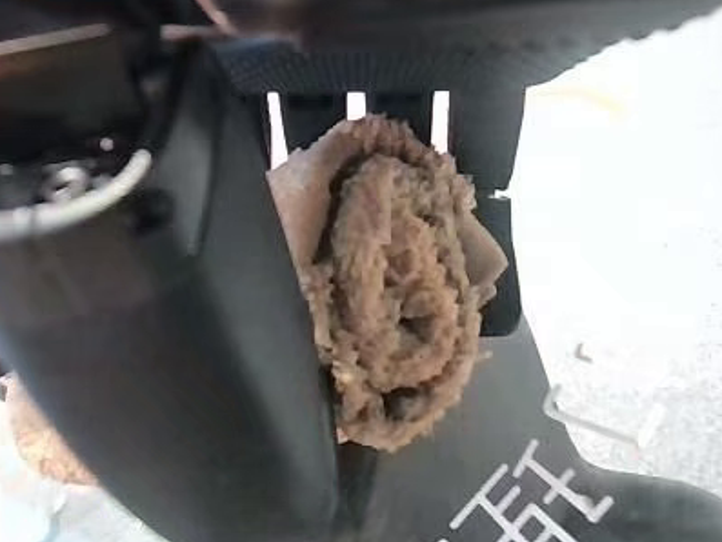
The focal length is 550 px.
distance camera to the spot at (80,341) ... 63mm
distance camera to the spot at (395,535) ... 141mm
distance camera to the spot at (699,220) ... 614mm
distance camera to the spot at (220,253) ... 64mm
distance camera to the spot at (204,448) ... 75mm
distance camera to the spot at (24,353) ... 63mm
